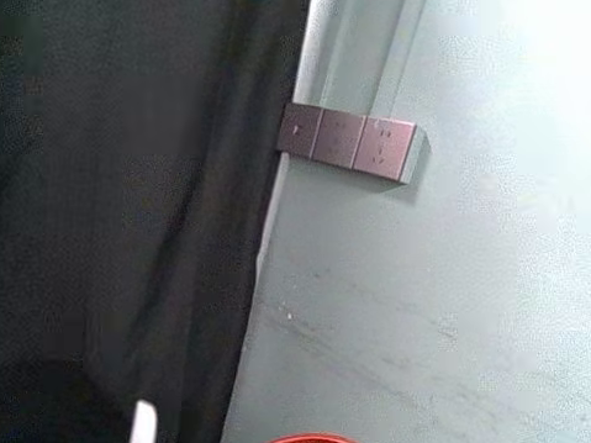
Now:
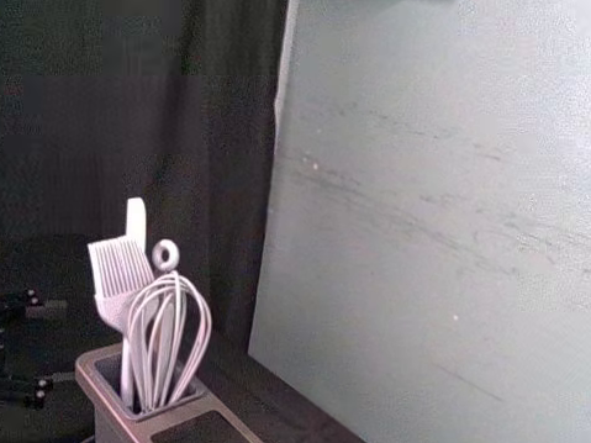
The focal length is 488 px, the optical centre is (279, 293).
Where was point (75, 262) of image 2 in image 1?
[55, 394]
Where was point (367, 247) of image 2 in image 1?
[332, 396]
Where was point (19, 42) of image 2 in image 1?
[37, 198]
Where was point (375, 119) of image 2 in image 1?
[346, 285]
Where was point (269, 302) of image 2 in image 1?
[236, 436]
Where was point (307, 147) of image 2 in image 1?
[284, 298]
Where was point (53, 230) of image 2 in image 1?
[37, 358]
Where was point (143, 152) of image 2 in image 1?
[133, 292]
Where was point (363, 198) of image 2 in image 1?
[331, 351]
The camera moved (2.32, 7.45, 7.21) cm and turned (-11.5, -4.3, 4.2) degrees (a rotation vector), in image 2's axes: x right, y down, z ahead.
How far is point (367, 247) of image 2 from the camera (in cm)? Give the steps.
Match in image 1: (332, 396)
Lens distortion: small
With the camera's turn undone = (332, 396) rotated by (11.5, 4.3, -4.2) degrees = (372, 292)
Parallax in y = 292 - 247 = 45 px
Pixels from centre = 292 - 293 = -1 px
Depth = (focal length * move down - pixels from centre * move ahead) / parallax = (488 * 7.45 - (-1) * 7.21) / 45 = (3635.6 - (-7.21)) / 45 = 3642.81 / 45 = 81.0 cm
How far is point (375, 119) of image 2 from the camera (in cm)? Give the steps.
Match in image 1: (346, 285)
Lens distortion: small
With the camera's turn undone = (346, 285) rotated by (11.5, 4.3, -4.2) degrees = (382, 178)
Parallax in y = 178 - 119 = 59 px
Pixels from centre = 178 - 293 = -115 px
Depth = (focal length * move down - pixels from centre * move ahead) / parallax = (488 * 7.45 - (-115) * 7.21) / 59 = (3635.6 - (-829.15)) / 59 = 4464.75 / 59 = 75.7 cm
